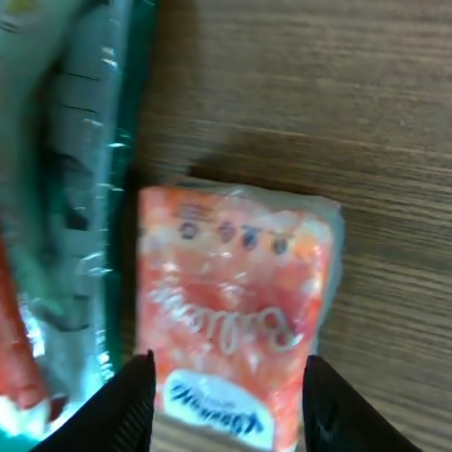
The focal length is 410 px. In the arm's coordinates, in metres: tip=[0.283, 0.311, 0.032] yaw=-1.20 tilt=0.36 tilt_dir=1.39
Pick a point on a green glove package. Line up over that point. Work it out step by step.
Green glove package: pixel (52, 54)
Spot straight below the gripper: (245, 341)
Gap right in the picture ≈ -0.058 m
Gap up in the picture ≈ 0.075 m
Picture right, in the arm's axes = (cos(yaw), sin(yaw)) = (cos(-1.20), sin(-1.20)) = (0.362, -0.932)
Picture up, in the arm's axes = (-sin(yaw), cos(yaw)) = (0.932, 0.362)
Move = gap right × picture right + gap up × picture up = -0.058 × (0.362, -0.932) + 0.075 × (0.932, 0.362) = (0.049, 0.081) m
New position = tip + move = (0.283, 0.311) + (0.049, 0.081) = (0.332, 0.392) m
Length of the move = √(0.049² + 0.081²) = 0.095 m
Lined up to begin with (within 0.02 m)? 0.095 ≥ 0.02, so no
